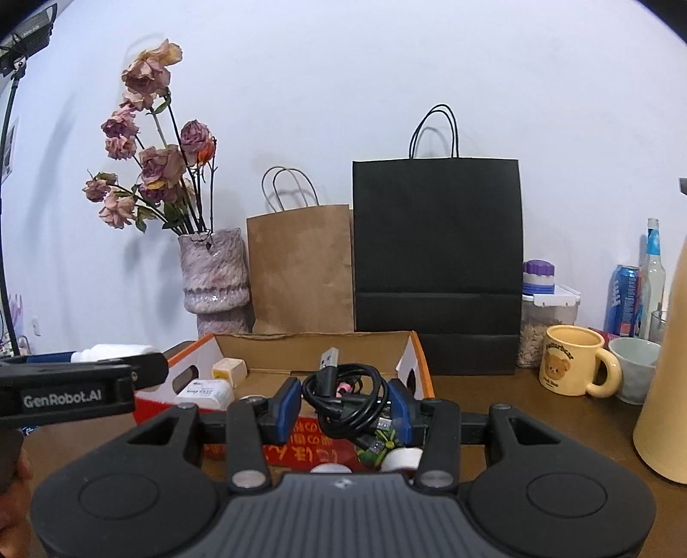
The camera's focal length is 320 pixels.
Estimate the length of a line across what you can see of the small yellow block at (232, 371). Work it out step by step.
True span ≈ 5.5 cm
Opposite edges: (214, 363), (246, 378)
Apparent span = √((246 - 214)² + (378 - 363)²) = 35 px
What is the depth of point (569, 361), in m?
0.35
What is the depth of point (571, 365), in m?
0.35
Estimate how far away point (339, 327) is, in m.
0.54
